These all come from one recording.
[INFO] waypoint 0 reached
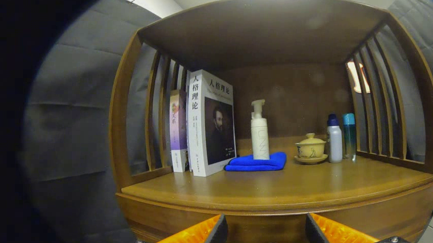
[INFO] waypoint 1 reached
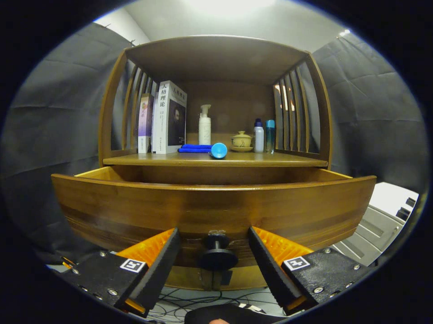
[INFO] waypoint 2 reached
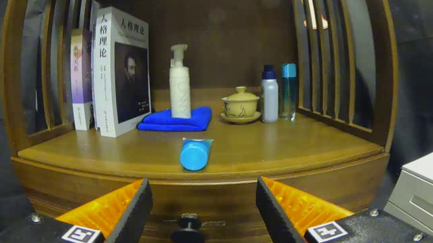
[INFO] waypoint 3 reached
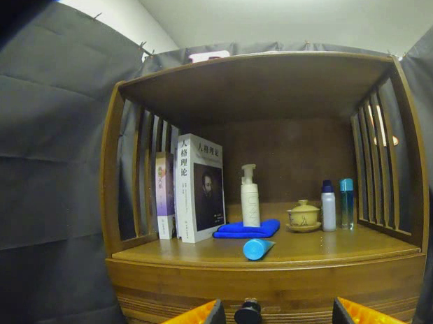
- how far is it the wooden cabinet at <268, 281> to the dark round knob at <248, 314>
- 6.2 cm
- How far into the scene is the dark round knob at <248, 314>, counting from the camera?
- 23.5 cm
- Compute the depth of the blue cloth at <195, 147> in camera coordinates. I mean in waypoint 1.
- 47.3 cm
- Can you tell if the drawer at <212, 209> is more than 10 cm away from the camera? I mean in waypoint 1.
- yes
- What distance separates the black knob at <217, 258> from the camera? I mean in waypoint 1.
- 10.3 cm
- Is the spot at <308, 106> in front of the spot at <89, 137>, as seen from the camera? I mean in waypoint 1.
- yes
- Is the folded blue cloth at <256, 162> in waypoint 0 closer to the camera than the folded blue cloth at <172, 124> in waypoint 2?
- yes
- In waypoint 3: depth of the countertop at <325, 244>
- 34.6 cm
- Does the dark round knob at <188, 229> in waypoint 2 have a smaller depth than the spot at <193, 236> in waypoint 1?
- no
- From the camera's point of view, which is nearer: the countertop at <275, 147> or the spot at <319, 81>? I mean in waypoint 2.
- the countertop at <275, 147>
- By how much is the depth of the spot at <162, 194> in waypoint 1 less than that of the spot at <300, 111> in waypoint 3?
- 46.6 cm
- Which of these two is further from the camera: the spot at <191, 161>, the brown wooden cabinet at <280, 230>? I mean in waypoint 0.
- the spot at <191, 161>
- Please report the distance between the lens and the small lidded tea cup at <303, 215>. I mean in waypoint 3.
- 48.2 cm
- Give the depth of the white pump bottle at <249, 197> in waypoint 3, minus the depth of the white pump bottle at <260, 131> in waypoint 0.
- 14.2 cm
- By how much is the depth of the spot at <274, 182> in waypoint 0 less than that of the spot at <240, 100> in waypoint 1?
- 35.9 cm
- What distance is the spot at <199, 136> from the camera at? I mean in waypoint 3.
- 75.1 cm
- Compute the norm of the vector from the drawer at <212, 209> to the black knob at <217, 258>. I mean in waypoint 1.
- 5.4 cm
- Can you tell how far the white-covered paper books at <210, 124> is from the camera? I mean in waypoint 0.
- 38.6 cm
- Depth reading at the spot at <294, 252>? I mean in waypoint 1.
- 7.8 cm
